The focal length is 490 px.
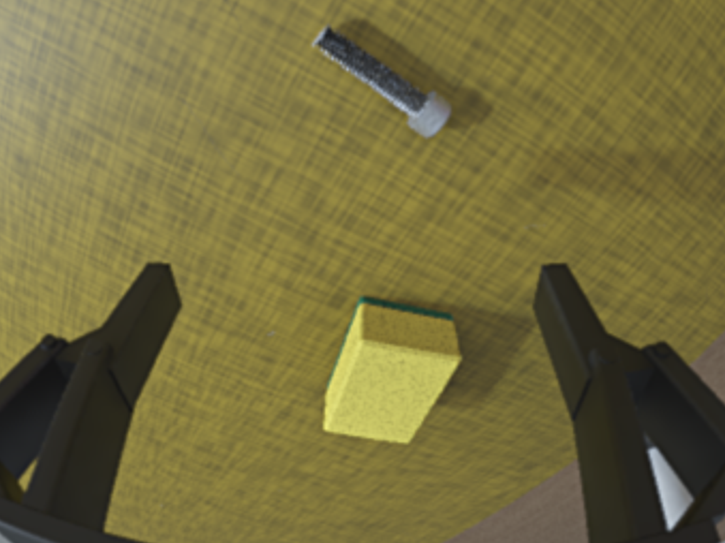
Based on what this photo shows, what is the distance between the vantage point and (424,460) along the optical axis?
1.276 ft

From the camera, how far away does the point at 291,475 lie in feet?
1.342

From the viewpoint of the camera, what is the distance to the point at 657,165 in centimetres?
22.5

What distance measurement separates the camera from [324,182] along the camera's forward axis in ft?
0.770

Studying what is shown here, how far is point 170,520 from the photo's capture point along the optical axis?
50.5 centimetres

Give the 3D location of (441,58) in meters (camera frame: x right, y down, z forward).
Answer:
(0.034, -0.092, 0.196)

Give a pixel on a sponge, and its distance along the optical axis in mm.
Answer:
(390, 370), 260 mm

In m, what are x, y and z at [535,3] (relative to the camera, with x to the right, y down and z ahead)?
(0.075, -0.113, 0.179)

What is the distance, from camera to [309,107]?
0.694ft

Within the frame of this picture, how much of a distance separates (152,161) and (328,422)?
0.181m

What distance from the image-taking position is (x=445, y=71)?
200 mm

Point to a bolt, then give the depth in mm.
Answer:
(375, 73), 188 mm

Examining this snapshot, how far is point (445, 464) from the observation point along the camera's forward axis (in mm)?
394
